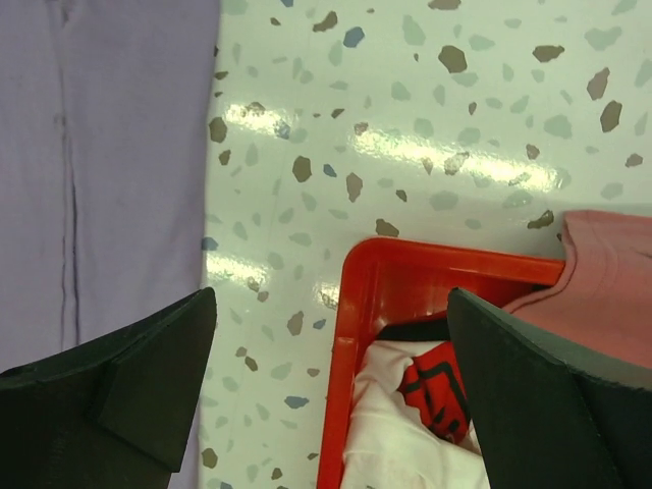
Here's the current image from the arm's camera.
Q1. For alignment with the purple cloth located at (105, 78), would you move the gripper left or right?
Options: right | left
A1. left

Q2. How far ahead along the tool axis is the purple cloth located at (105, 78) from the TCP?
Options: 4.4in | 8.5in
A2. 8.5in

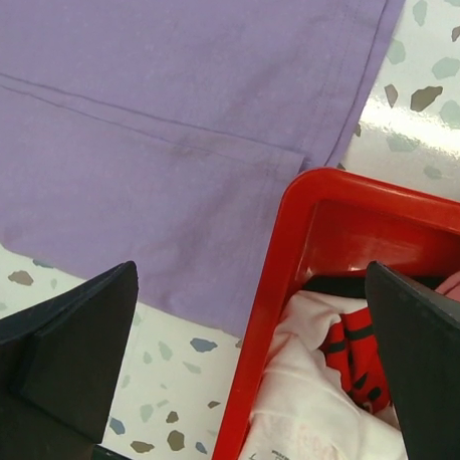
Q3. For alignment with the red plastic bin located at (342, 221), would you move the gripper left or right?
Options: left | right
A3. right

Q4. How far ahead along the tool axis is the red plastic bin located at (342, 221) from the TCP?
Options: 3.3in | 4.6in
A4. 3.3in

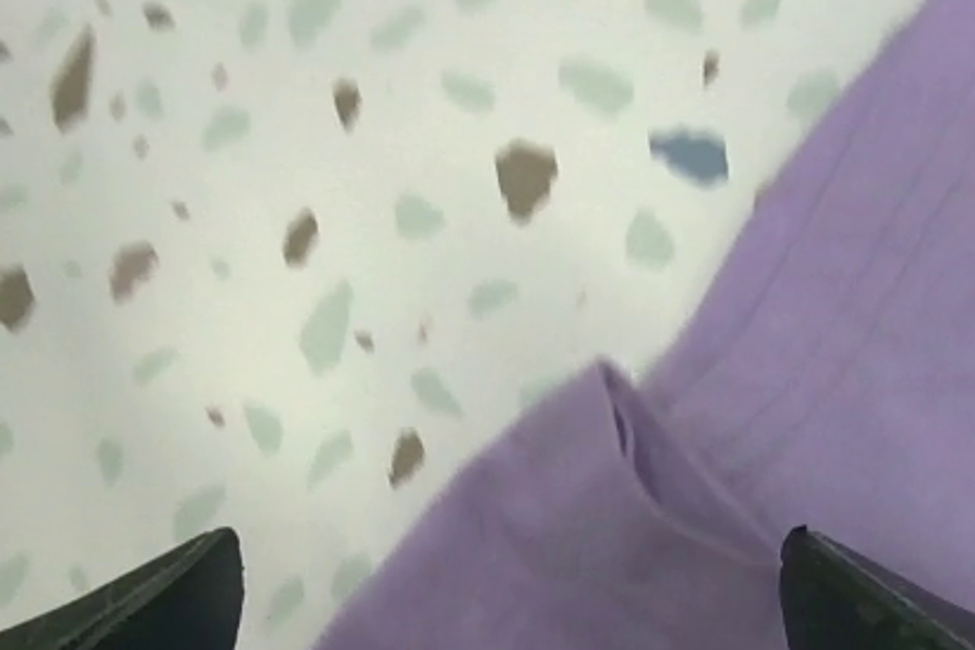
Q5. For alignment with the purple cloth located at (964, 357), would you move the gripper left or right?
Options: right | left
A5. right

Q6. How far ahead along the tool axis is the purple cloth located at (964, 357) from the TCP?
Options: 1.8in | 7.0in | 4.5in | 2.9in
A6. 1.8in

